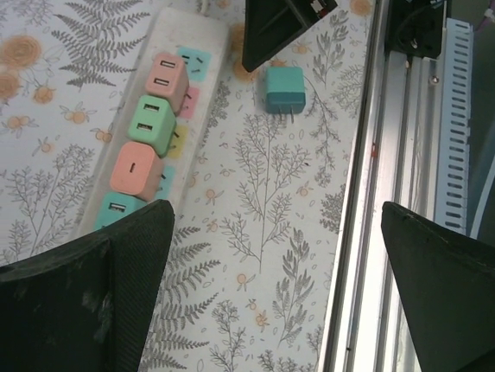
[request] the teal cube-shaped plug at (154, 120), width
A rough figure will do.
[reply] 38 millimeters
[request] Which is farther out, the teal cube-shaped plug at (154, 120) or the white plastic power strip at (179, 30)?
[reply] the white plastic power strip
